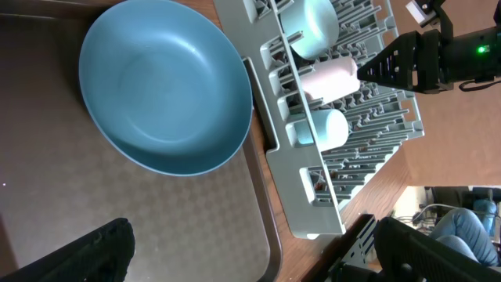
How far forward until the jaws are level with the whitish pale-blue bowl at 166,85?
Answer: 24.9cm.
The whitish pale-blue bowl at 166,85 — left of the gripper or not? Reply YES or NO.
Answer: YES.
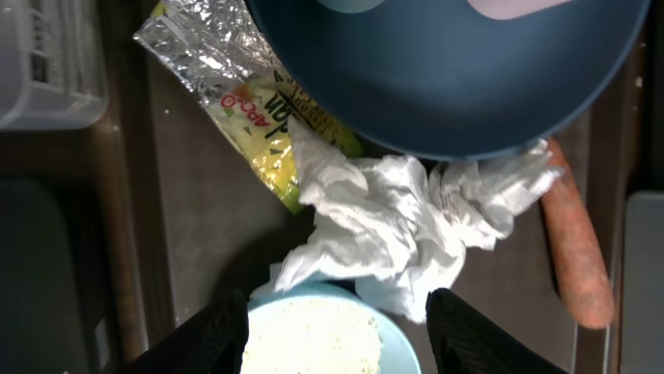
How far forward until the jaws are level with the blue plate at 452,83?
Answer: 13.9cm.
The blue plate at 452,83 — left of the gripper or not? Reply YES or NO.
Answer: NO.
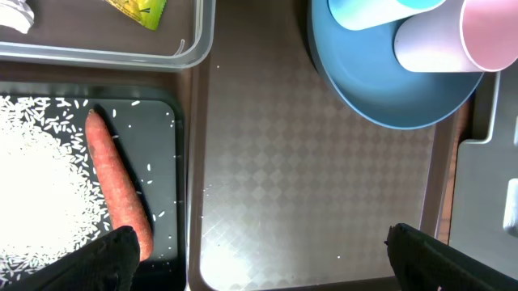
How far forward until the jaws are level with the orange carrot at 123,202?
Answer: 10.3cm.
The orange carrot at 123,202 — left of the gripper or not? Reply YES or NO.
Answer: YES.
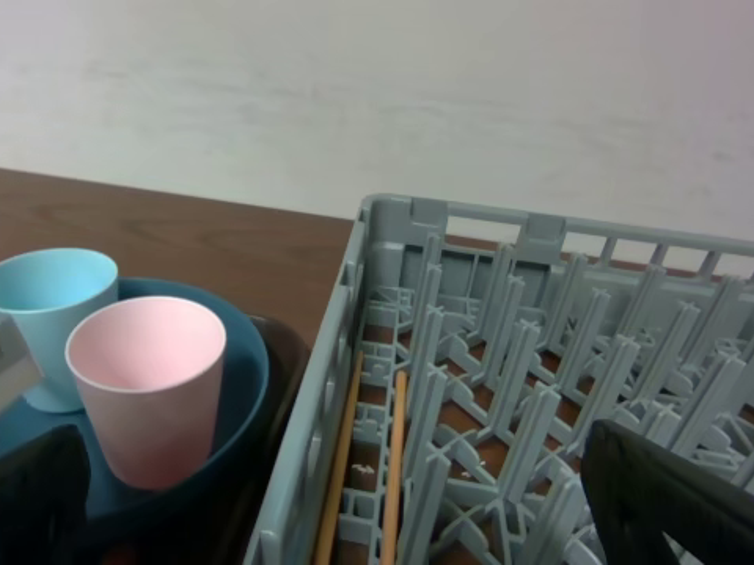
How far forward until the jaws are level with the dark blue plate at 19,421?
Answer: 17.0cm.
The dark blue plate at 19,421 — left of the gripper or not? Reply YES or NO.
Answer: YES.
